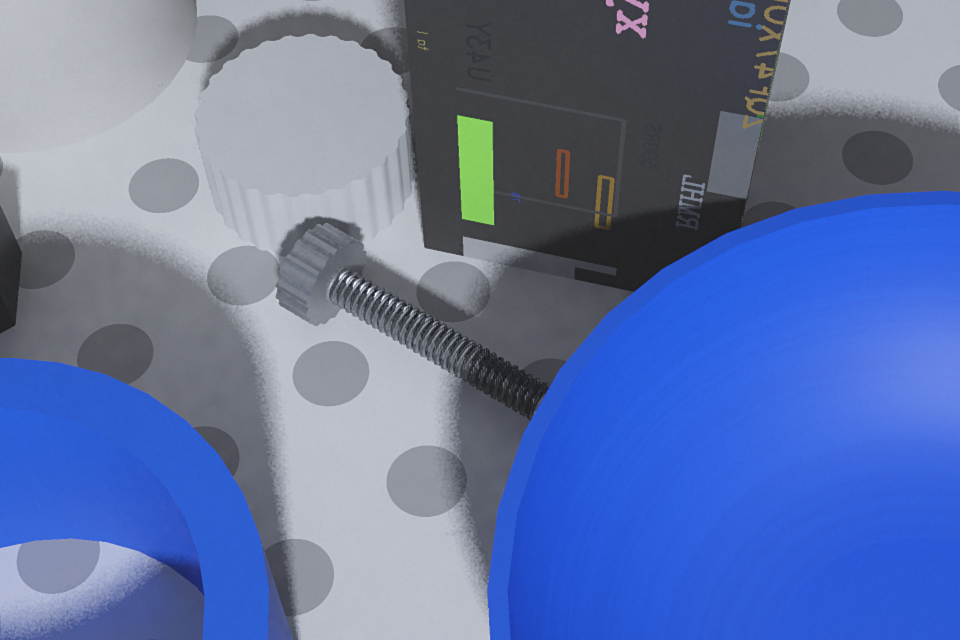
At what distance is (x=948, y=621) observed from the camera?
262 mm

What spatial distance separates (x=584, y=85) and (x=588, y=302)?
2.33 inches

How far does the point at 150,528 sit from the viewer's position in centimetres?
26.2

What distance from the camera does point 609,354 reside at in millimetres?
249

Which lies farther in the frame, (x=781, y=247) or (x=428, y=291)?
(x=428, y=291)

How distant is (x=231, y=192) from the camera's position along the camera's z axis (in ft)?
0.992

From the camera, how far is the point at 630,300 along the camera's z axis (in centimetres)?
25.1

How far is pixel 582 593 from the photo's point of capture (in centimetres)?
24.8

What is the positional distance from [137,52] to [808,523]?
17.3 cm

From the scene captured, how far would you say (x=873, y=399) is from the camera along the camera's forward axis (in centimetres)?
27.7

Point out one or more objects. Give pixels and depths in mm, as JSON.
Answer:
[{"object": "cap", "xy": [306, 141], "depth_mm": 304}]

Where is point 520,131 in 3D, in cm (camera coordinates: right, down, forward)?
(0.7, -3.5, 27.4)

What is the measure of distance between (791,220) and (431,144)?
0.229ft

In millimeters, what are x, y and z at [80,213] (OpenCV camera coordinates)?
(-86, -23, 321)

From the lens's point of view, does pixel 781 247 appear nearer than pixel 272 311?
Yes

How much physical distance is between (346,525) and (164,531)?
36mm

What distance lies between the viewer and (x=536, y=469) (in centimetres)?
23.6

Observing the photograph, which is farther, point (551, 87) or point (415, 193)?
point (415, 193)
